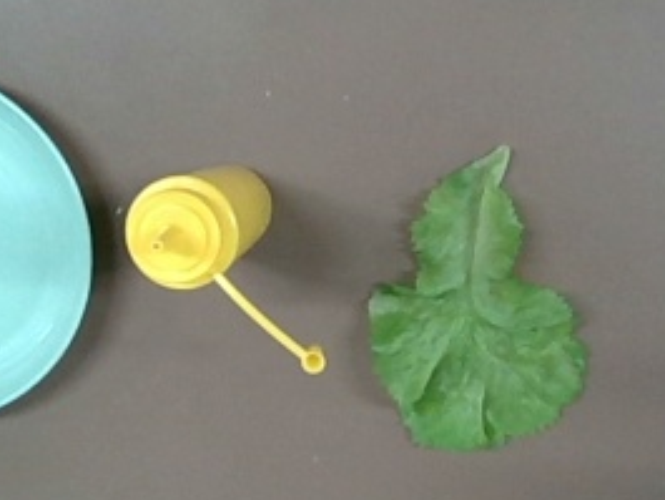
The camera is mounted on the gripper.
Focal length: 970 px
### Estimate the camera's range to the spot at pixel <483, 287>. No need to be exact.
53 cm.

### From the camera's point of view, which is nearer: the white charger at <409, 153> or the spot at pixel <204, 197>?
No white charger in this image.

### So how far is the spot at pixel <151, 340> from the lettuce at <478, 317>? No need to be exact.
19 cm.

